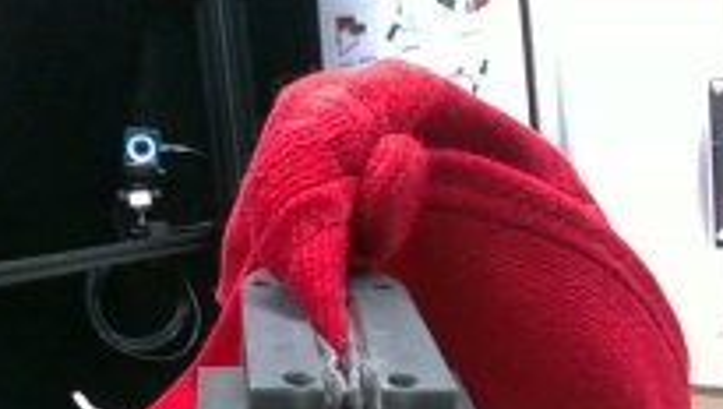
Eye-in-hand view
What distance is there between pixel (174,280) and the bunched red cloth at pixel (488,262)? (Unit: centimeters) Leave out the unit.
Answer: 144.0
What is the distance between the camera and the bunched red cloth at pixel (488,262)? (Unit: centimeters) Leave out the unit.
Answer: 15.3
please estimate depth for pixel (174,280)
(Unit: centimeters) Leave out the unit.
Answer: 152.7
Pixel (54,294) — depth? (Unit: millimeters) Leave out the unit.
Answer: 1339
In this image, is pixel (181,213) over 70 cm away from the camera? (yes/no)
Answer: Yes
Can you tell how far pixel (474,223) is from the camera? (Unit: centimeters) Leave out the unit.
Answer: 15.0
